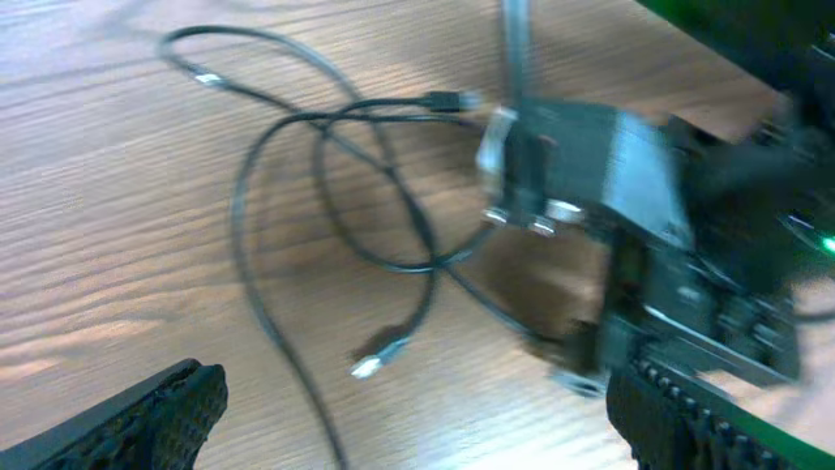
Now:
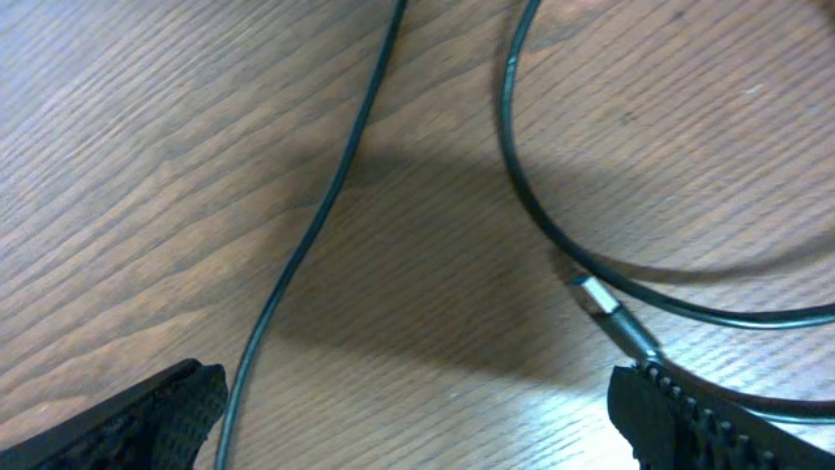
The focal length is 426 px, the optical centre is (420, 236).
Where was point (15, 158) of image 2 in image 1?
[154, 149]
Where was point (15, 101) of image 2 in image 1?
[167, 113]
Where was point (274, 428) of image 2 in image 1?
[308, 366]
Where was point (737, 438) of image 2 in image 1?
on the gripper
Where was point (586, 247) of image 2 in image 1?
[521, 292]
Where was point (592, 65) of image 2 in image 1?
hidden
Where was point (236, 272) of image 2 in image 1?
[306, 261]
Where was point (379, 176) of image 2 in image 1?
[413, 227]
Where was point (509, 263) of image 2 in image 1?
[478, 291]
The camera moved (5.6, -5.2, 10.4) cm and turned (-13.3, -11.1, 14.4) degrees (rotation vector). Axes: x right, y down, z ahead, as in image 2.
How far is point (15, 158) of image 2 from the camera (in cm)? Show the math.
Match in image 1: (154, 149)
Lens distortion: small
With the camera's turn undone = (154, 149) rotated by (13.3, 11.1, -14.4) degrees = (222, 113)
Shift in x = 222 - 15 = 207 px
Pixels from centre = 222 - 420 = -198 px
Depth = (focal length × move right - pixels from centre × move ahead) / shift = (426 × 5.6 - (-198) × 10.4) / 207 = (2385.6 - (-2059.2)) / 207 = 4444.8 / 207 = 21.5 cm
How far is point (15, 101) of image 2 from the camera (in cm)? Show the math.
Match in image 1: (167, 113)
Lens distortion: small
With the camera's turn undone = (167, 113) rotated by (13.3, 11.1, -14.4) degrees = (220, 74)
Shift in x = 220 - 15 = 205 px
Pixels from centre = 220 - 420 = -200 px
Depth = (focal length × move right - pixels from centre × move ahead) / shift = (426 × 5.6 - (-200) × 10.4) / 205 = (2385.6 - (-2080)) / 205 = 4465.6 / 205 = 21.8 cm
